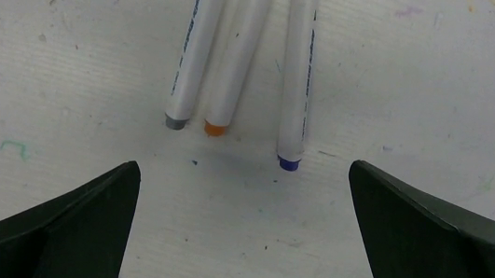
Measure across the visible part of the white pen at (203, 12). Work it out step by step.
Physical size ≈ 1.2 cm
Edges: (193, 9), (218, 17)
Size in the image = √((218 − 193)² + (17 − 9)²) = 26 px
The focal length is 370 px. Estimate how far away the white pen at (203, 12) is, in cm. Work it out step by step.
Distance = focal length × physical size ÷ size in the image = 370 × 1.2 ÷ 26 = 17.1 cm
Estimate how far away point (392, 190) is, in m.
0.109
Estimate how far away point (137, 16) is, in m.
0.180
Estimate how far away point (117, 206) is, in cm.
12.3
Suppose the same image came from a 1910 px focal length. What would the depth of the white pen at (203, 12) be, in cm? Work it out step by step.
Distance = focal length × physical size ÷ size in the image = 1910 × 1.2 ÷ 26 = 88.2 cm
